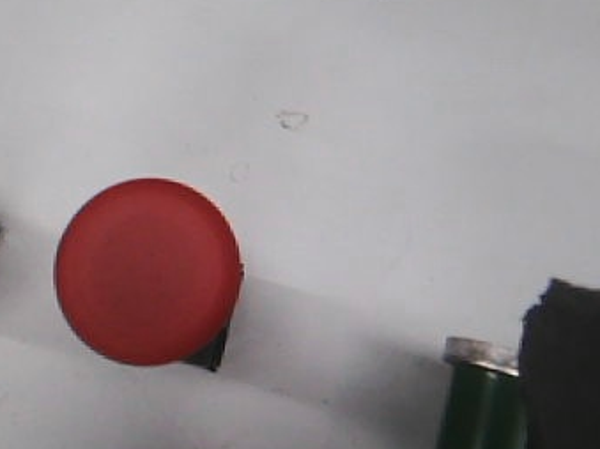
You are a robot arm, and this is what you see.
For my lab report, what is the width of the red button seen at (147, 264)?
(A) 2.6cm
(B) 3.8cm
B
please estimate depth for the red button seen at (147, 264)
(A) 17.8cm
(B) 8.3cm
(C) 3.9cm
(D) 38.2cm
A
